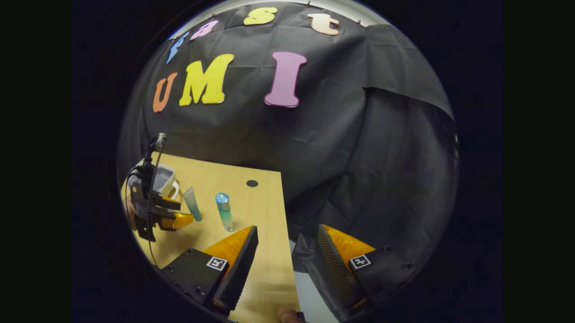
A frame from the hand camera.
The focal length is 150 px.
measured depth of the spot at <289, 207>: 100.2 centimetres
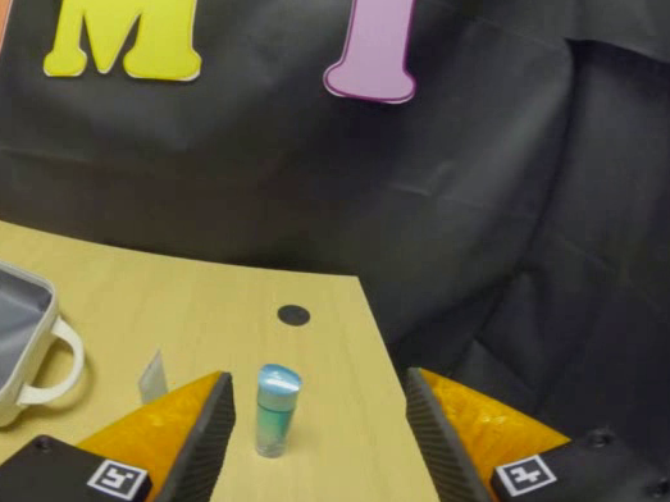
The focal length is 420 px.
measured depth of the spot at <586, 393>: 72.8 centimetres
